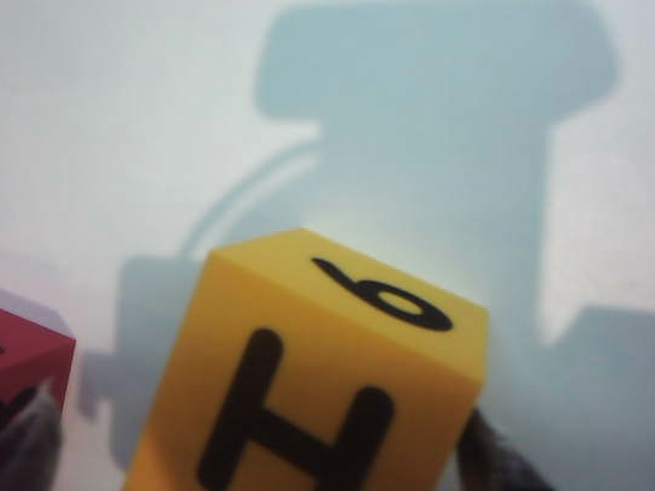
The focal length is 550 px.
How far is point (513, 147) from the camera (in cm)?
12.3
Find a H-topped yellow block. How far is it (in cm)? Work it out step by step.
Pixel: (325, 371)
Endpoints: (176, 345), (452, 449)
Span in the image = √((452 − 176)² + (449 − 345)²) = 295 px
Real span ≈ 4.5 cm
Depth = focal length × real span ÷ span in the image = 550 × 4.5 ÷ 295 = 8.4 cm
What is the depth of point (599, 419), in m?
0.121
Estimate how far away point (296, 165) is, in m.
0.138
